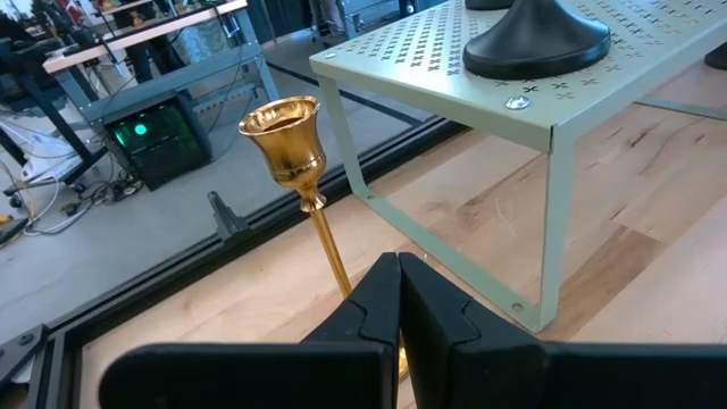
How far does pixel (223, 114) lie from the point of view of this shot?
Around 3.16 m.
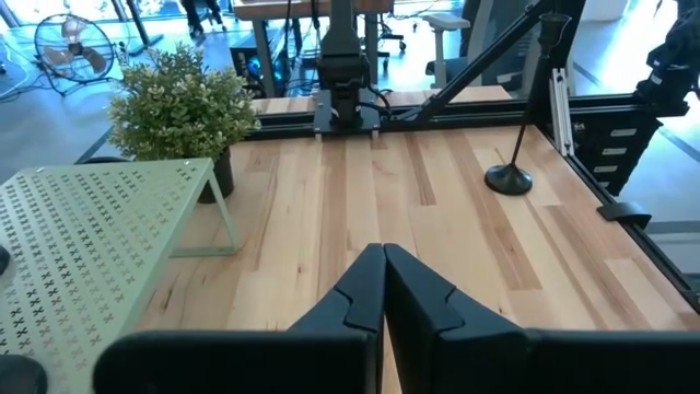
How far does pixel (337, 59) lie from the point of view of this shot?
Around 0.61 m.
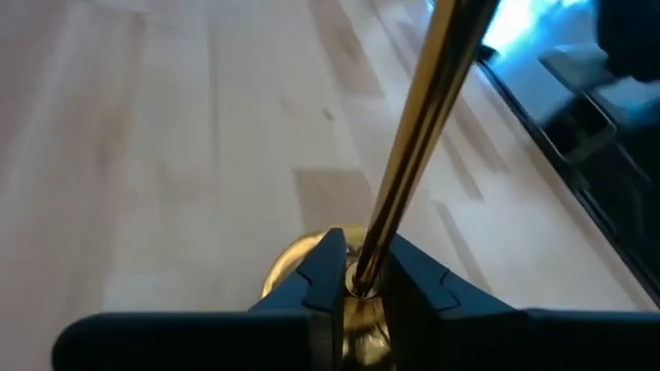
How far does pixel (455, 271) lie from the point of view of this shot?
Around 0.20 m.
